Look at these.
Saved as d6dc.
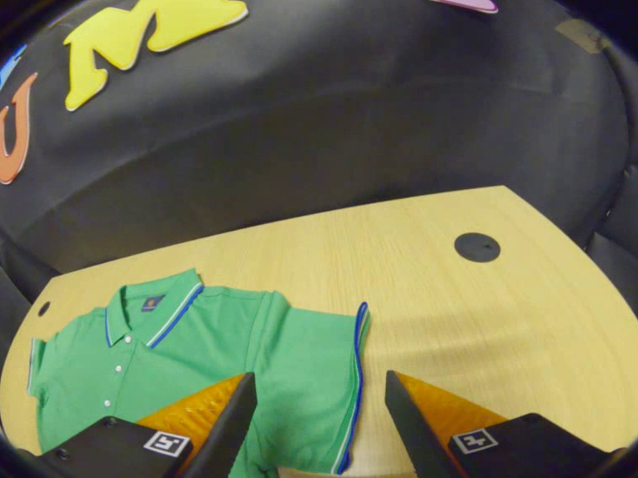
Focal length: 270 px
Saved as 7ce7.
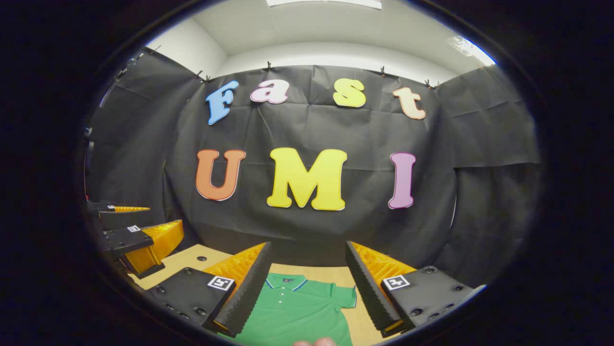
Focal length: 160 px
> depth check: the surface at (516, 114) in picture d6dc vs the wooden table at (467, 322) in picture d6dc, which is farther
the surface at (516, 114) in picture d6dc
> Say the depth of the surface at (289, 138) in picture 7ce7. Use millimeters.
734 mm
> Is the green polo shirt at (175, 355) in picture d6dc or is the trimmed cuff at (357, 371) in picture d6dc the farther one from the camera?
the green polo shirt
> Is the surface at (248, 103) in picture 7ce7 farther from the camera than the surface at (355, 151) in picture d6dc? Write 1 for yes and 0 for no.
1
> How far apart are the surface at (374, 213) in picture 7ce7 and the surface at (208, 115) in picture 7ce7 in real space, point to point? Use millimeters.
1123 mm
